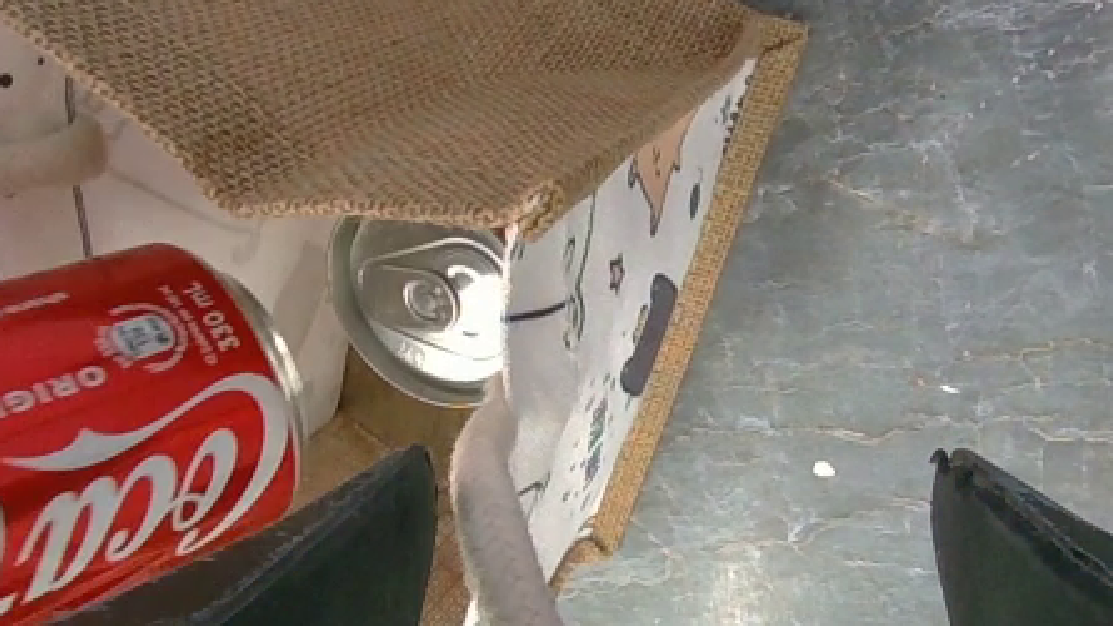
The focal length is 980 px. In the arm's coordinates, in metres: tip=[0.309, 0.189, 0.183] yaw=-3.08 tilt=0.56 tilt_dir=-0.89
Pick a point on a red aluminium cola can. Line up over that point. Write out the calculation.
Red aluminium cola can: pixel (101, 421)
Going straight down, the gripper lands at: (877, 202)
Offset right in the image ≈ -0.117 m
Offset up in the image ≈ -0.009 m
Image right, in the arm's axes = (cos(yaw), sin(yaw)) = (cos(-3.08), sin(-3.08)) = (-0.998, -0.062)
Image up, in the arm's axes = (-sin(yaw), cos(yaw)) = (0.062, -0.998)
Move = offset right · image right + offset up · image up = -0.117 · (-0.998, -0.062) + (-0.009) · (0.062, -0.998) = (0.116, 0.016) m
New position = tip + move = (0.309, 0.189) + (0.116, 0.016) = (0.425, 0.205) m
Length of the move = √(0.116² + 0.016²) = 0.117 m
Lined up to begin with (within 0.02 m)? 0.117 ≥ 0.02, so no
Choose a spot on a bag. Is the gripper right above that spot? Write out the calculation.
Bag: pixel (296, 51)
Going straight down, the gripper lands at: (877, 202)
Offset right in the image ≈ -0.105 m
Offset up in the image ≈ 0.053 m
Image right, in the arm's axes = (cos(yaw), sin(yaw)) = (cos(-3.08), sin(-3.08)) = (-0.998, -0.062)
Image up, in the arm's axes = (-sin(yaw), cos(yaw)) = (0.062, -0.998)
Move = offset right · image right + offset up · image up = -0.105 · (-0.998, -0.062) + 0.053 · (0.062, -0.998) = (0.108, -0.046) m
New position = tip + move = (0.309, 0.189) + (0.108, -0.046) = (0.417, 0.143) m
Length of the move = √(0.108² + (-0.046)²) = 0.117 m
Lined up (within 0.02 m)? 0.117 ≥ 0.02, so no
